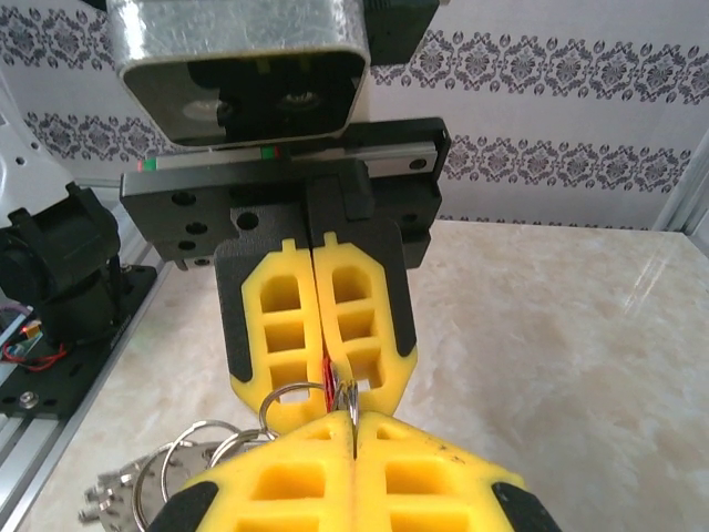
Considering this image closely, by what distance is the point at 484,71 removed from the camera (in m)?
0.574

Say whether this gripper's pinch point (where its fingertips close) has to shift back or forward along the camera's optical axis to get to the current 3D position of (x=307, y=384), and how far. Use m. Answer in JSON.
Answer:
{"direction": "forward", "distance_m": 0.021}

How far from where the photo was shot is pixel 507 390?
0.405 meters

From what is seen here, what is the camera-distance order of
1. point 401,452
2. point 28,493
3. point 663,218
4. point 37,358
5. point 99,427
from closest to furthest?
point 401,452
point 28,493
point 99,427
point 37,358
point 663,218

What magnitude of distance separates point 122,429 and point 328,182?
334mm

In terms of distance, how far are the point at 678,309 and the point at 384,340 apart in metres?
0.537

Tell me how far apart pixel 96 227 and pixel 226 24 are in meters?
0.360

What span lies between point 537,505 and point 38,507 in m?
0.379

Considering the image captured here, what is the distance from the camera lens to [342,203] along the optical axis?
126 millimetres

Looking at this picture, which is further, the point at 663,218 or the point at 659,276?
the point at 663,218

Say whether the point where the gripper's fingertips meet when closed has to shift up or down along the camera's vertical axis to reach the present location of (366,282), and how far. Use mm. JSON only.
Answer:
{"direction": "up", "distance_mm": 32}

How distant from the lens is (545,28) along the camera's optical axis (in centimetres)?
54.0

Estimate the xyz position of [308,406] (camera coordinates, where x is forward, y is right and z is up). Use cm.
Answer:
(11.4, -1.2, -3.5)

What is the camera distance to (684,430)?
1.244ft

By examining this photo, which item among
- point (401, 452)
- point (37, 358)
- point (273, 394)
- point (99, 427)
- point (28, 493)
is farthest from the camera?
point (37, 358)

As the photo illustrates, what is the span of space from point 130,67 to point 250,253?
0.185 feet

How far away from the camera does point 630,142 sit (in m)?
0.625

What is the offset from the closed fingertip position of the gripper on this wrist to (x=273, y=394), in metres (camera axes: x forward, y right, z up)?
(0.020, -0.022, 0.003)

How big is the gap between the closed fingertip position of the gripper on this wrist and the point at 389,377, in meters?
0.028

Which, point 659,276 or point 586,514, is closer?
point 586,514

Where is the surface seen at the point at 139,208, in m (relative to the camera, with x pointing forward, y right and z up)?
(0.125, -0.062, 0.018)

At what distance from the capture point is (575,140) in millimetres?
627

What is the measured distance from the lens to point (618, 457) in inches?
14.06

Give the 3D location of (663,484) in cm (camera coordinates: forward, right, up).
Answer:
(34.0, 24.3, -16.9)

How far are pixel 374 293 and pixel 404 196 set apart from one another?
47 millimetres

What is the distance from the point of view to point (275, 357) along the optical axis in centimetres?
11.5
